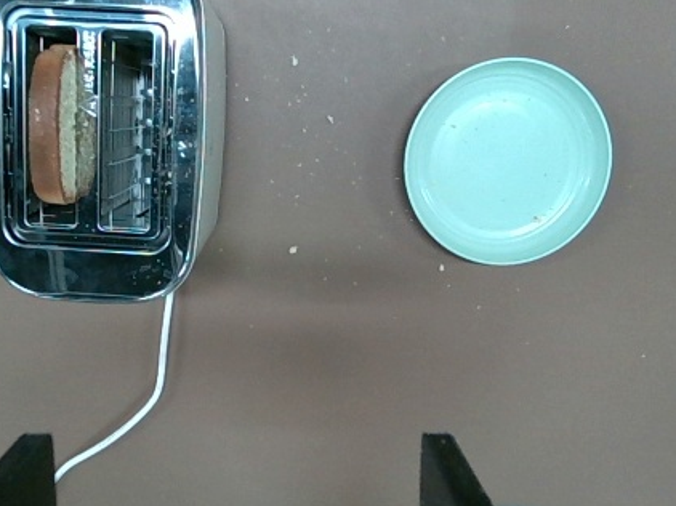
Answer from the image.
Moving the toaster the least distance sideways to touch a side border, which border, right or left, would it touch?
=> left
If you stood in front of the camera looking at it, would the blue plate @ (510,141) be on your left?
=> yes
